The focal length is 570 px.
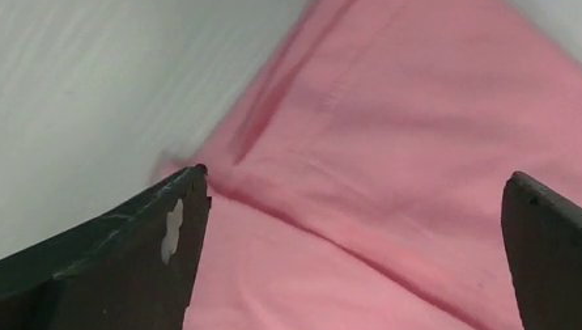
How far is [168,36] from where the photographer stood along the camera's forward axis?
0.224 meters

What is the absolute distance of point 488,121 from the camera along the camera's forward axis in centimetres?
24.5

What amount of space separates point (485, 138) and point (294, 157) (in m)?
0.086

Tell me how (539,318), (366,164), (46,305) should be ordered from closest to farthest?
(46,305) < (539,318) < (366,164)

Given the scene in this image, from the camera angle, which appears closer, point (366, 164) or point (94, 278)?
point (94, 278)

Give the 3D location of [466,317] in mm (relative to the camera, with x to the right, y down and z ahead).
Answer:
(89, 77, 285)

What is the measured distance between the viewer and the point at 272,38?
227 millimetres

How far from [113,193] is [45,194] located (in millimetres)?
27

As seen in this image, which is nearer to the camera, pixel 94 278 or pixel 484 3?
pixel 94 278

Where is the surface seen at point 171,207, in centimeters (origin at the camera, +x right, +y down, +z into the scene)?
(-2.5, 0.9, 12.7)

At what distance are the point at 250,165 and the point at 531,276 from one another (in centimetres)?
14.6

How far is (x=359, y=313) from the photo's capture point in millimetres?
279

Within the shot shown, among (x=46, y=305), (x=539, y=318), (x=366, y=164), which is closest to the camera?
(x=46, y=305)

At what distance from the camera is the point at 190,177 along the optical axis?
143 mm

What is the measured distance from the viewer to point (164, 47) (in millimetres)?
226

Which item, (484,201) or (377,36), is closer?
(377,36)

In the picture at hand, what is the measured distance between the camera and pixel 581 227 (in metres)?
0.099

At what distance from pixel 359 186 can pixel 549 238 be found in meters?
0.146

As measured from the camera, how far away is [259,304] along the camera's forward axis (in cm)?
27.4

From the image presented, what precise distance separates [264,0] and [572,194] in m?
0.171

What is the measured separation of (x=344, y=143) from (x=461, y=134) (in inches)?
2.07

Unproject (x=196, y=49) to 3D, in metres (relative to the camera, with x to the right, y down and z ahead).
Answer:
(-0.037, -0.046, 0.227)

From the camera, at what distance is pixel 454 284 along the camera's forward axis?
27.7 centimetres
